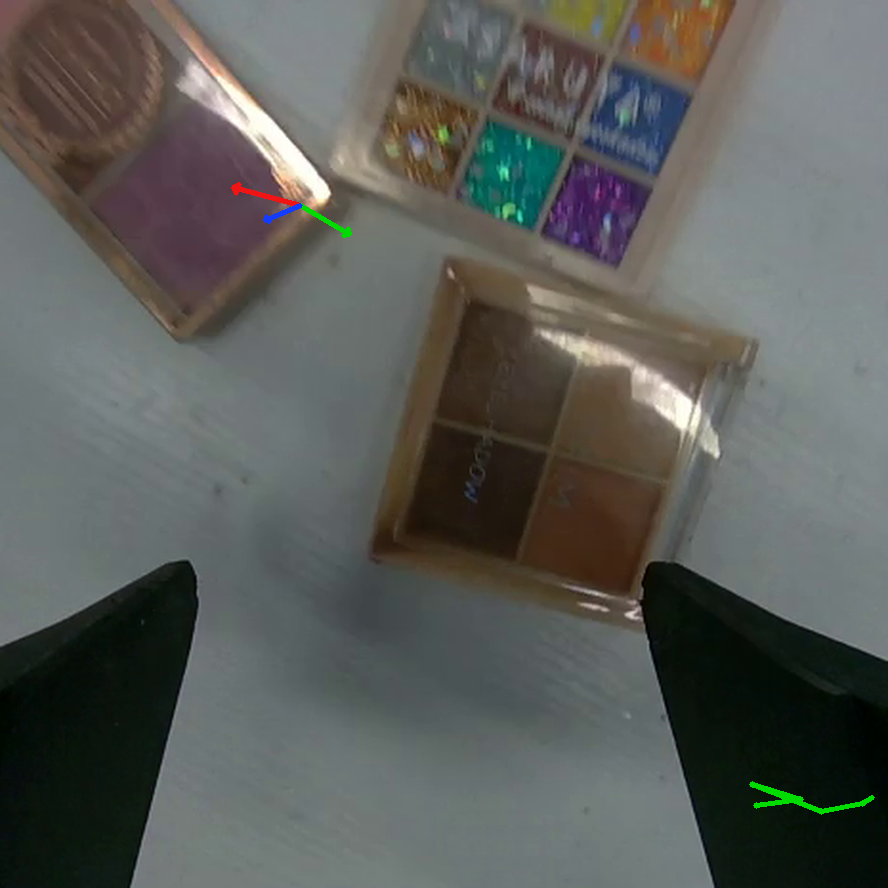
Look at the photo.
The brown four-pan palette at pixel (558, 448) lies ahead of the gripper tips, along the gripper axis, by 30 mm.
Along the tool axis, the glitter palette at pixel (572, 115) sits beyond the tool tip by 71 mm.
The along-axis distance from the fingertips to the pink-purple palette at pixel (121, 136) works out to 71 mm.
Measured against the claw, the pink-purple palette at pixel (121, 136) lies left.
